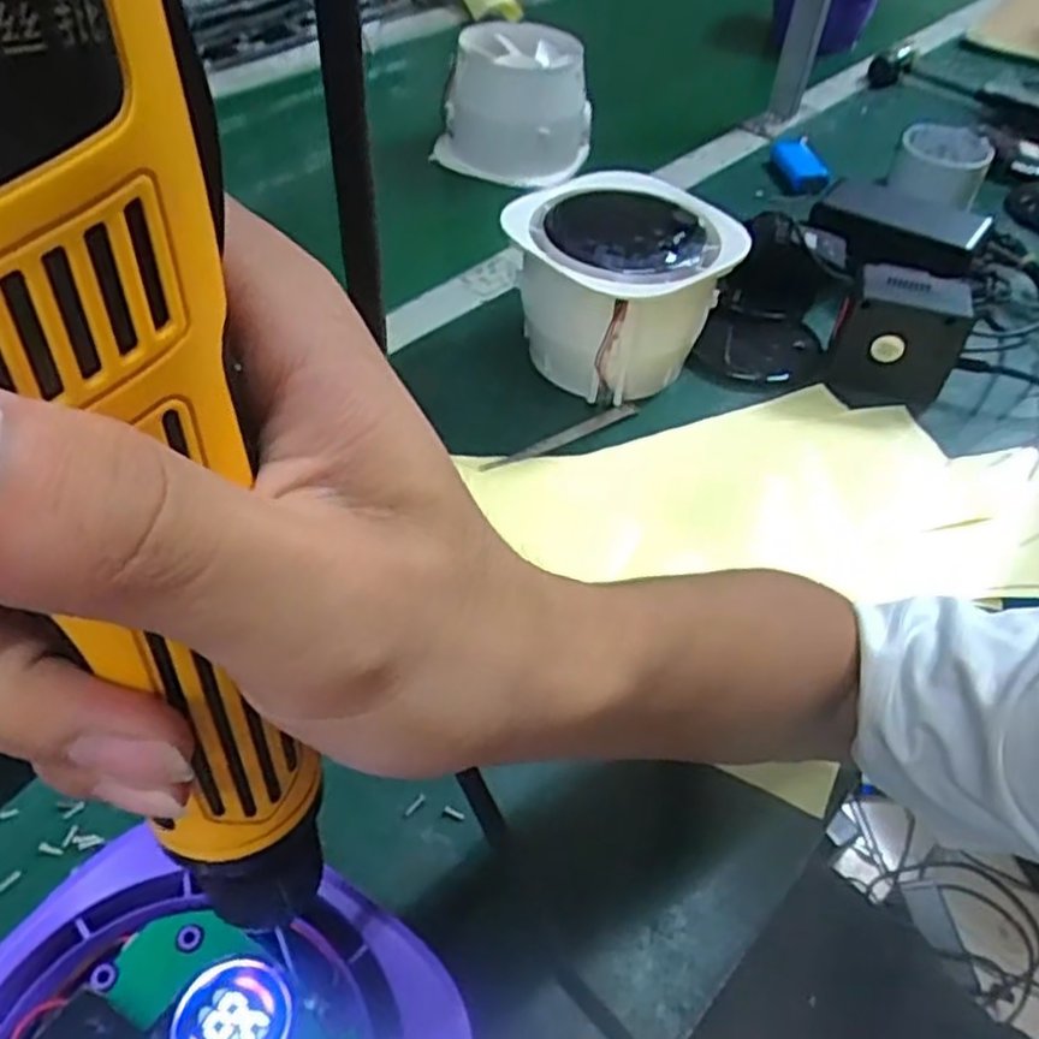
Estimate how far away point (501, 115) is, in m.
0.745
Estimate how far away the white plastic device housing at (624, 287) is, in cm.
57.3
